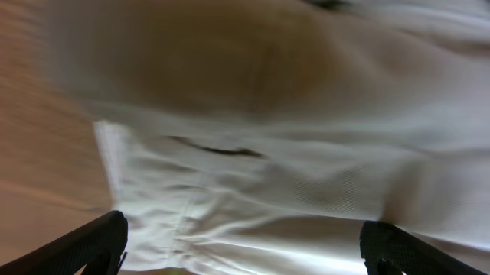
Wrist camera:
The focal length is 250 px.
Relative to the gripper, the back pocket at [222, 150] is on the left.
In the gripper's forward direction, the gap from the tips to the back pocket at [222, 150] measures 54 mm.
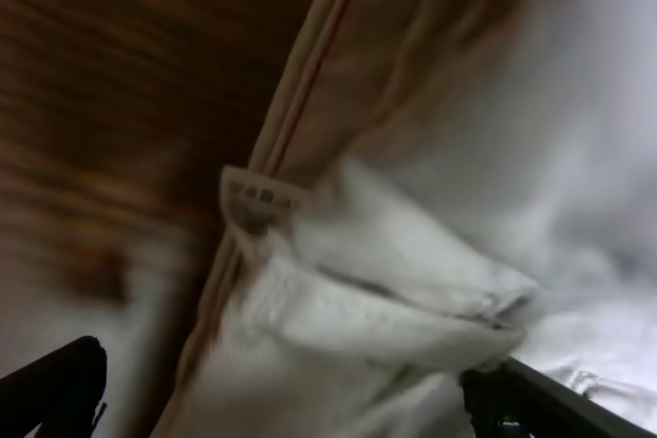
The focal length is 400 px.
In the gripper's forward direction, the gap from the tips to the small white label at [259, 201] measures 21 mm.
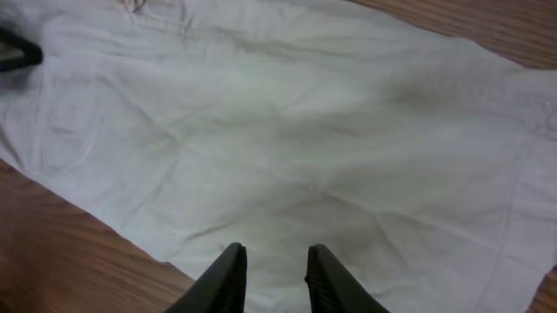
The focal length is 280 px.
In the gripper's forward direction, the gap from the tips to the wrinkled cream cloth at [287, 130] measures 167 mm.
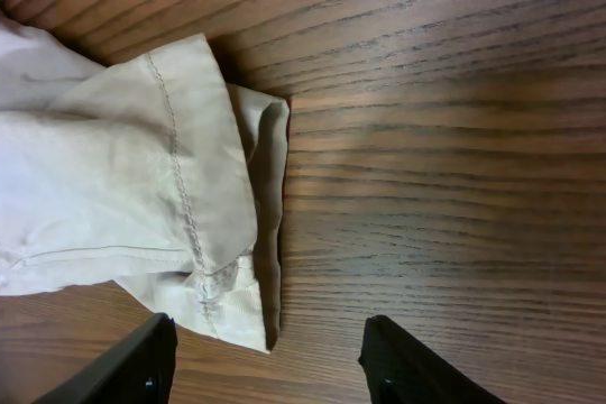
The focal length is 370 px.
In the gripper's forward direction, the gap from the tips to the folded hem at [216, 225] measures 64 mm.
